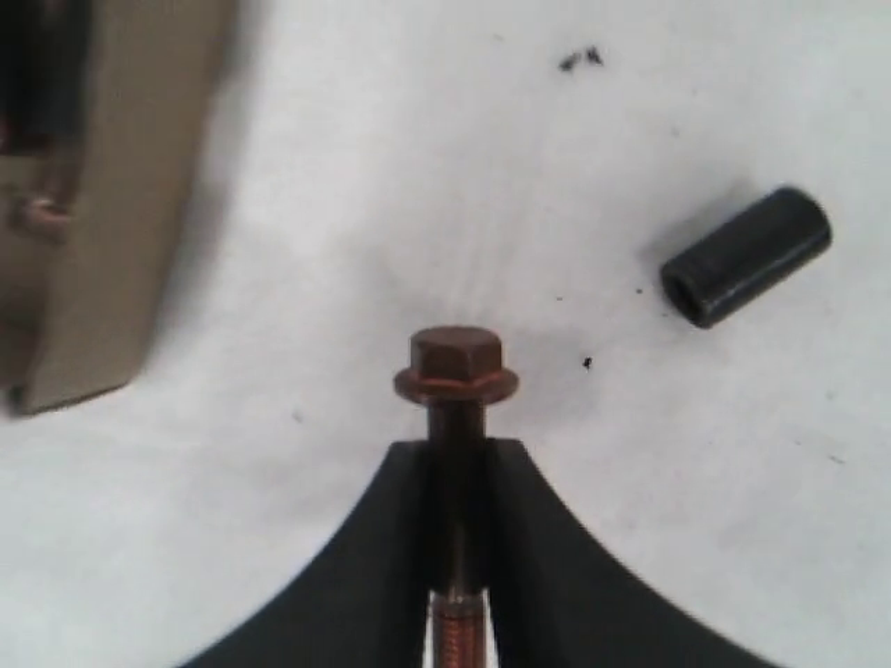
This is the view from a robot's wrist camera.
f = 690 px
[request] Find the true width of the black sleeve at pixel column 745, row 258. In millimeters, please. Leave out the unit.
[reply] 17
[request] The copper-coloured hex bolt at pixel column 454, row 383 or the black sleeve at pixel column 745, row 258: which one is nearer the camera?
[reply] copper-coloured hex bolt
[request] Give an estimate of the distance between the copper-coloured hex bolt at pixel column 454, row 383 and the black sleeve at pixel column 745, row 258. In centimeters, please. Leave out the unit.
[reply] 7.7
